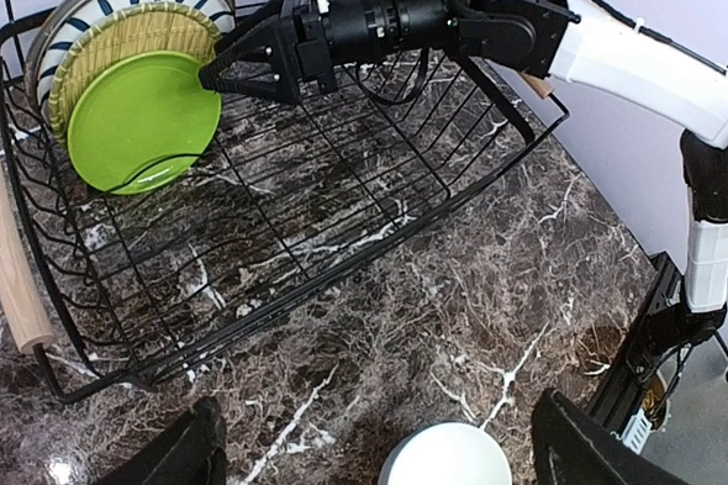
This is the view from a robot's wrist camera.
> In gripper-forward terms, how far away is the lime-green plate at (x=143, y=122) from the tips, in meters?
About 0.272 m along the axis.
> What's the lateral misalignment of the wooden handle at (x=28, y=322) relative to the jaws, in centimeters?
Best guess: 13.9 cm left.
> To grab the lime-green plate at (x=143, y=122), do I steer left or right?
Left, no doubt.
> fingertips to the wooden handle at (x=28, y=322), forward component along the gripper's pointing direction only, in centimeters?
The wooden handle at (x=28, y=322): 3.1 cm.
